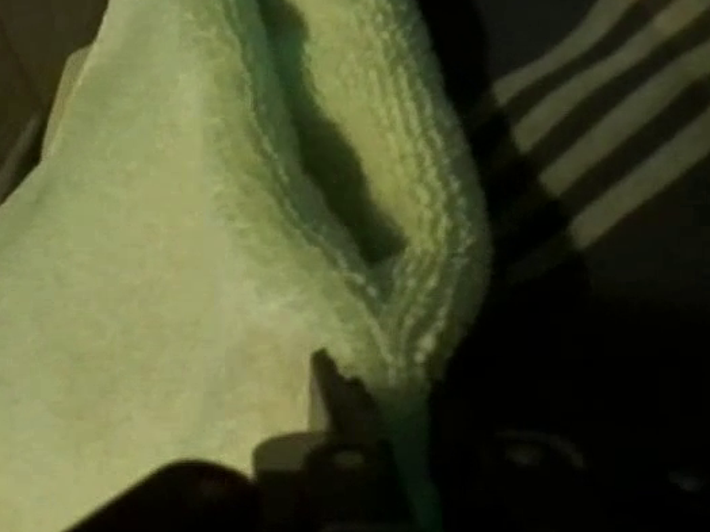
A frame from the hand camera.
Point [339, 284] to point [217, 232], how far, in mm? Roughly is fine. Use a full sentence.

A string stretched from point [339, 284] to point [217, 232] would measure 37 millimeters.

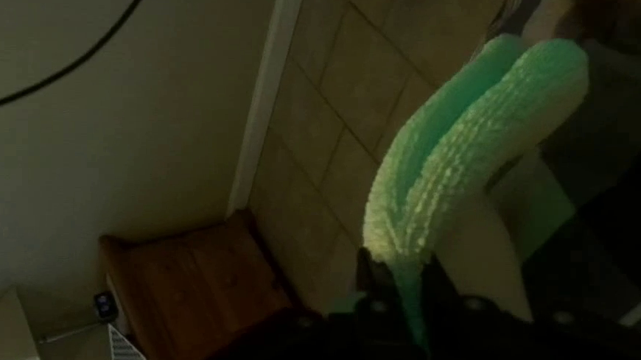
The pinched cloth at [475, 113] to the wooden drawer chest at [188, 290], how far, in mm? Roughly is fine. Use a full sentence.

A string stretched from the pinched cloth at [475, 113] to the wooden drawer chest at [188, 290] would measure 2174 millimeters.

